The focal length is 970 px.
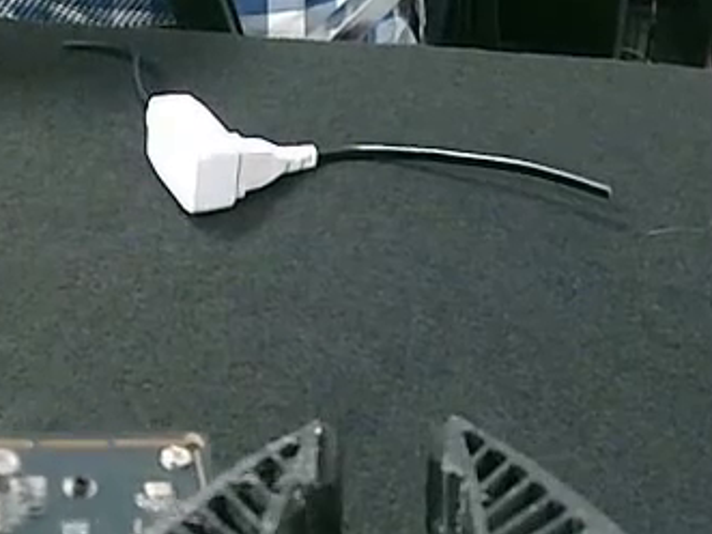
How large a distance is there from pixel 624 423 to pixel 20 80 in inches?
12.06

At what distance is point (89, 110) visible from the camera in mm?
420

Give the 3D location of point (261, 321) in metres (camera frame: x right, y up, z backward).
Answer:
(-0.030, -0.018, -0.317)

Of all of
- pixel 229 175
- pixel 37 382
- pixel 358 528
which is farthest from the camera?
pixel 229 175

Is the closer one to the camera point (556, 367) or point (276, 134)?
point (556, 367)

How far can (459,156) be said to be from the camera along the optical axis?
0.37 meters

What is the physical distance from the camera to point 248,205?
365mm

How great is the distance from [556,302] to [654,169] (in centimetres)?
8.3

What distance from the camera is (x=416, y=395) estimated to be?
0.29 metres

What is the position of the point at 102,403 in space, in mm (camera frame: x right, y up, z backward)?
(-75, -41, -295)

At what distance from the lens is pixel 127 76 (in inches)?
17.38

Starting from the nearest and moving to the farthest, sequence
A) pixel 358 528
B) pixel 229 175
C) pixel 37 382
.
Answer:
pixel 358 528 < pixel 37 382 < pixel 229 175

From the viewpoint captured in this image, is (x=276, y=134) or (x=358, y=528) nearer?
(x=358, y=528)

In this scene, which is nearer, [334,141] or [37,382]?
[37,382]

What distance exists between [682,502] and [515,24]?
1462 millimetres

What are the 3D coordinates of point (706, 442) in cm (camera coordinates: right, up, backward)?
(9.8, -4.9, -26.8)

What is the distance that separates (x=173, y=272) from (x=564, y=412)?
142 millimetres

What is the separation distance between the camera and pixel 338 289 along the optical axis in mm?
326

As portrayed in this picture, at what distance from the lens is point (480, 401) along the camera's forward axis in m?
0.28

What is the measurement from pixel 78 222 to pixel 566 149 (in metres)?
0.18

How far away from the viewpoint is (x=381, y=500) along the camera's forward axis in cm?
26.1

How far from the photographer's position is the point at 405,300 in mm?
320

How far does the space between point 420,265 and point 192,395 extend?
88mm
